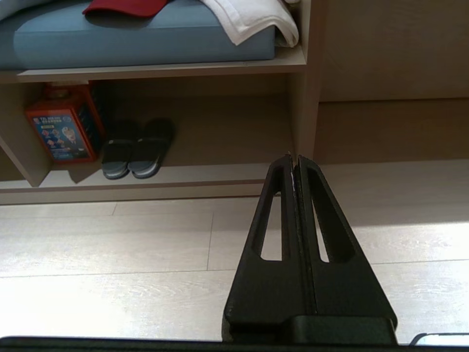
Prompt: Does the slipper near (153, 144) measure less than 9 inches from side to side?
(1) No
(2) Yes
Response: 2

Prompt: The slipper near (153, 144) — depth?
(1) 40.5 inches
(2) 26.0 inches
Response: 1

